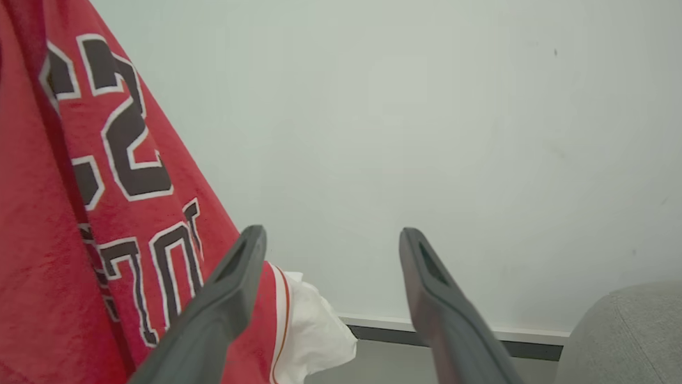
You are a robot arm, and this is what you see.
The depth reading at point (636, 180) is 538mm.
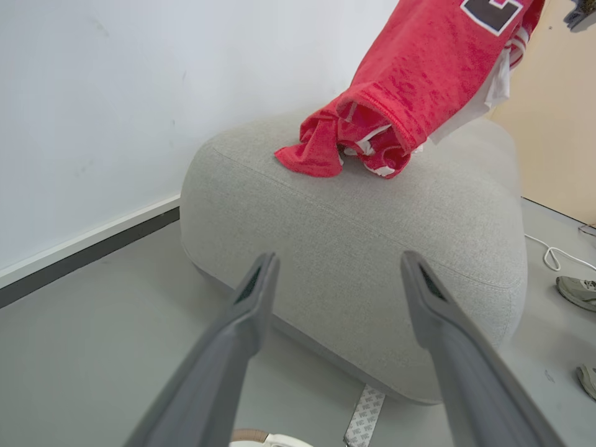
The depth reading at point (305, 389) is 527mm.
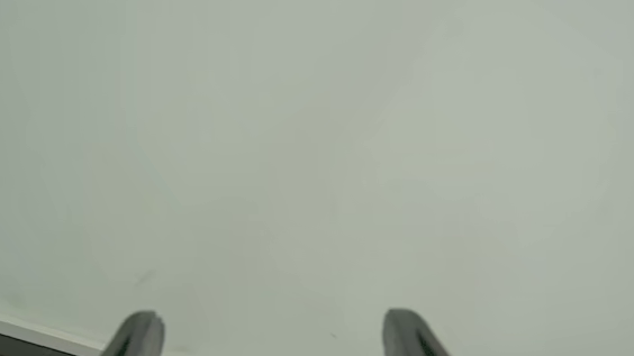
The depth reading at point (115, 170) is 660mm.
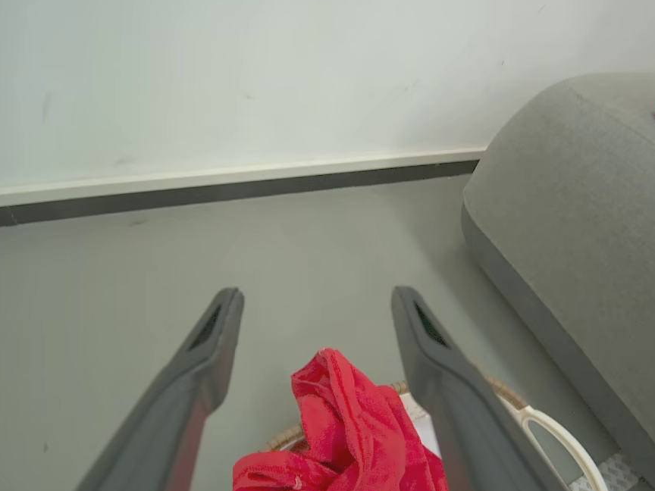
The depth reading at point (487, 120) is 814mm.
